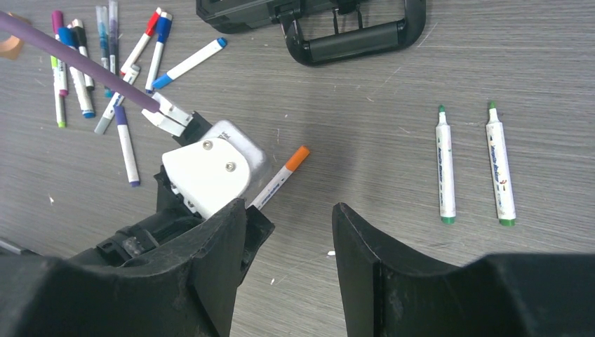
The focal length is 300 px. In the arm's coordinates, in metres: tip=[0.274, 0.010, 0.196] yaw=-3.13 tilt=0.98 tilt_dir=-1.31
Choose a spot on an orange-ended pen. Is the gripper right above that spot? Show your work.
Orange-ended pen: pixel (290, 166)
Spot straight below the gripper: (352, 199)
Offset right in the image ≈ -0.068 m
Offset up in the image ≈ 0.037 m
Image right, in the arm's axes = (cos(yaw), sin(yaw)) = (cos(-3.13), sin(-3.13)) = (-1.000, -0.012)
Image up, in the arm's axes = (-sin(yaw), cos(yaw)) = (0.012, -1.000)
Move = offset right × image right + offset up × image up = -0.068 × (-1.000, -0.012) + 0.037 × (0.012, -1.000) = (0.068, -0.036) m
New position = tip + move = (0.274, 0.010) + (0.068, -0.036) = (0.342, -0.026) m
Length of the move = √(0.068² + (-0.036)²) = 0.077 m
Lined up (within 0.02 m)? 0.077 ≥ 0.02, so no
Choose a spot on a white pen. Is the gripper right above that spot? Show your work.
White pen: pixel (135, 70)
Spot straight below the gripper: (352, 199)
Offset right in the image ≈ -0.304 m
Offset up in the image ≈ 0.183 m
Image right, in the arm's axes = (cos(yaw), sin(yaw)) = (cos(-3.13), sin(-3.13)) = (-1.000, -0.012)
Image up, in the arm's axes = (-sin(yaw), cos(yaw)) = (0.012, -1.000)
Move = offset right × image right + offset up × image up = -0.304 × (-1.000, -0.012) + 0.183 × (0.012, -1.000) = (0.306, -0.179) m
New position = tip + move = (0.274, 0.010) + (0.306, -0.179) = (0.580, -0.169) m
Length of the move = √(0.306² + (-0.179)²) = 0.355 m
Lined up (within 0.02 m)? 0.355 ≥ 0.02, so no
